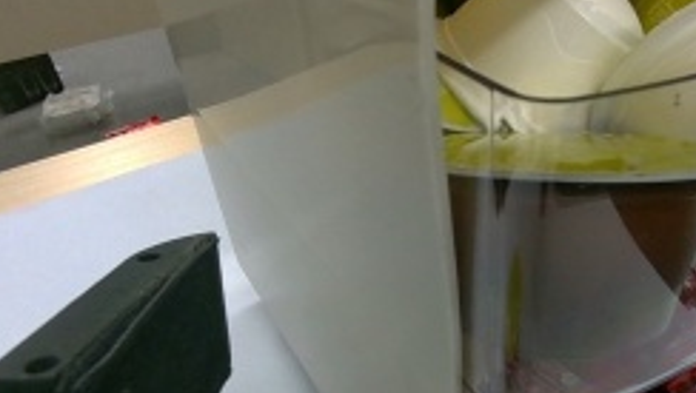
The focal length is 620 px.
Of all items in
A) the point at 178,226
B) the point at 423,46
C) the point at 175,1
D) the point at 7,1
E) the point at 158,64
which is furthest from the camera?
the point at 158,64

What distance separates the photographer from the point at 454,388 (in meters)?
0.10

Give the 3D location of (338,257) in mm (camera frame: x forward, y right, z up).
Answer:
(108, -1, -11)

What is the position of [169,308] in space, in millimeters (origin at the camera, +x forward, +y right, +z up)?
(81, -22, -14)

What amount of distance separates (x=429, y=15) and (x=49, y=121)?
1.97 m

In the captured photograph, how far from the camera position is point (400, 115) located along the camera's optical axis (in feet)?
0.22

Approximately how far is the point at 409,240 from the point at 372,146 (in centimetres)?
1.2

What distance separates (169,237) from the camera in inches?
12.63

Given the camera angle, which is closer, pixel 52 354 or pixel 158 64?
pixel 52 354

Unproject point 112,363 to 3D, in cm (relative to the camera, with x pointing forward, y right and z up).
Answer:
(6.9, -2.5, -1.8)

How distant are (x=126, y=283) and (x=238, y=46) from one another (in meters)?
0.07

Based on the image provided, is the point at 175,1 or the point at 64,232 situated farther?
the point at 64,232

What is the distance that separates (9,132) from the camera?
191.2cm

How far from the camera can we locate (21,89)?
1.98 metres

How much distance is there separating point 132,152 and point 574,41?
35.8 cm

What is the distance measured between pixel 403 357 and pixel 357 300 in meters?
0.01

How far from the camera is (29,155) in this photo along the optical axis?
5.865 ft

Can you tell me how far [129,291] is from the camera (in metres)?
0.08

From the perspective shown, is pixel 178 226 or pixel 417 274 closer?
pixel 417 274

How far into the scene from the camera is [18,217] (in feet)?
1.15

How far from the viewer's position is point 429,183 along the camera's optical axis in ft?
0.22

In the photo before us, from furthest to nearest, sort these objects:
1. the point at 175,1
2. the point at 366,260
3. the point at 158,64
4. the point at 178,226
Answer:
the point at 158,64, the point at 178,226, the point at 175,1, the point at 366,260

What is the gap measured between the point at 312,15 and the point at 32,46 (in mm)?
1649
